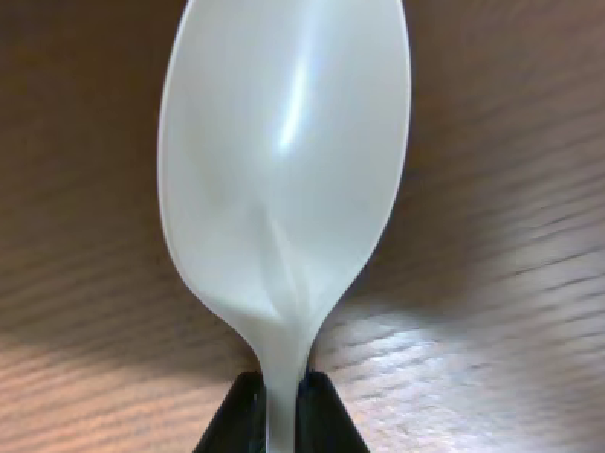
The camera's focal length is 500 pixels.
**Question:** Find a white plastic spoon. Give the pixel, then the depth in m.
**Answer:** <284, 147>, 0.08 m

